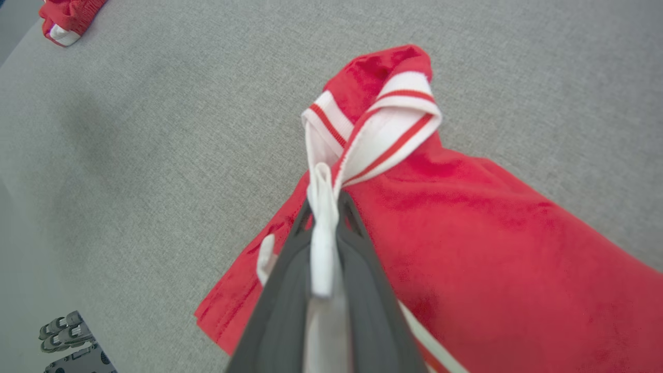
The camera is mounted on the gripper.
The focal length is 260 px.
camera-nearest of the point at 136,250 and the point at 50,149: point at 136,250
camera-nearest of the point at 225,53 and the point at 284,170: point at 284,170
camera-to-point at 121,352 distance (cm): 16.2
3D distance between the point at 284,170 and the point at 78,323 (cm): 19.1
